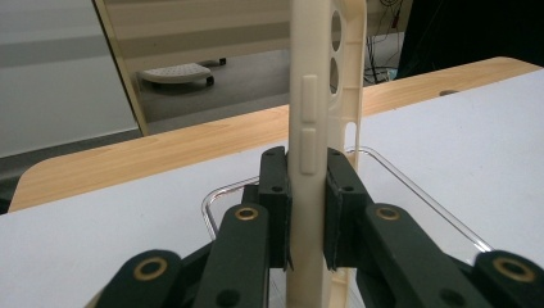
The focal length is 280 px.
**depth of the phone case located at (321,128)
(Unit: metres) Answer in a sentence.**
From the lens, the phone case located at (321,128) is about 0.082 metres away.

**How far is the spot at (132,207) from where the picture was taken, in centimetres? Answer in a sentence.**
The spot at (132,207) is at a depth of 21.9 centimetres.

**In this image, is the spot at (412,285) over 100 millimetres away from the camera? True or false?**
False.

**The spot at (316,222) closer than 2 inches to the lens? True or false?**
False.

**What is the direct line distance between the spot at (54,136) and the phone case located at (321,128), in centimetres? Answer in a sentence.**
A string stretched from the spot at (54,136) to the phone case located at (321,128) would measure 141.0 centimetres.

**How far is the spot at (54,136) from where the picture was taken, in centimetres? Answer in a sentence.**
Looking through the camera, the spot at (54,136) is about 114.6 centimetres away.

